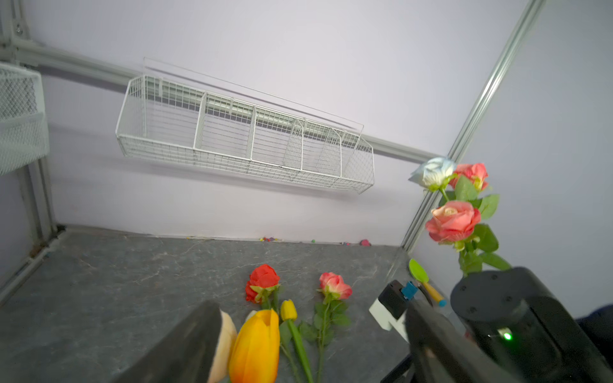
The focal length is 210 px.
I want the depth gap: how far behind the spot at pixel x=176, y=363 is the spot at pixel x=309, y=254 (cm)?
66.1 centimeters.
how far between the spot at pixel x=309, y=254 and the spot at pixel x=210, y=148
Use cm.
43.9 centimeters.
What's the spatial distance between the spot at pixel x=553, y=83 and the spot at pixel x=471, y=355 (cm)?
92.1 centimeters.
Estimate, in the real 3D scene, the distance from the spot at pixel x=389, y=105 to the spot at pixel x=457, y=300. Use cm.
61.2 centimeters.
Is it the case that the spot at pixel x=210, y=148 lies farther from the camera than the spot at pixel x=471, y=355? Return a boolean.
True
